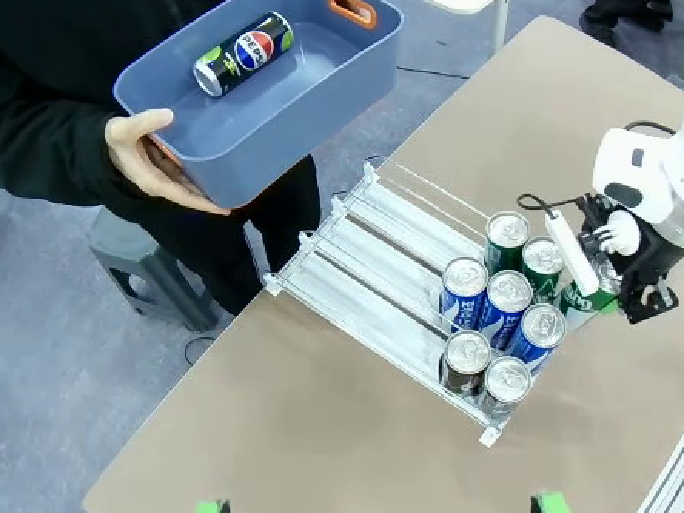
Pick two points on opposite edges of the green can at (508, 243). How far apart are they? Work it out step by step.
True size: about 4.5 cm
Endpoints: (487, 243), (526, 243)
Apparent size = 526 - 487 = 39 px
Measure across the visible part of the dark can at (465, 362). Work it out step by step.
True size: about 4.9 cm
Endpoints: (443, 356), (486, 368)
Apparent size = sqrt((486 - 443)^2 + (368 - 356)^2) = 45 px
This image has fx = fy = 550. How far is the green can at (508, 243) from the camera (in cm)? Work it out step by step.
Depth = focal length * true size / apparent size = 550 * 4.5 / 39 = 63.5 cm
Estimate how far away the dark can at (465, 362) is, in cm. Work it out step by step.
Depth = focal length * true size / apparent size = 550 * 4.9 / 45 = 59.9 cm
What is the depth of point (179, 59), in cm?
53.0
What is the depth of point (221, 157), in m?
0.464
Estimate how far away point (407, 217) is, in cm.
79.7
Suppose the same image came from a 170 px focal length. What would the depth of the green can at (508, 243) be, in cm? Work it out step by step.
Depth = focal length * true size / apparent size = 170 * 4.5 / 39 = 19.6 cm
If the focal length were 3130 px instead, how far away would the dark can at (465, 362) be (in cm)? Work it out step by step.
Depth = focal length * true size / apparent size = 3130 * 4.9 / 45 = 340.8 cm
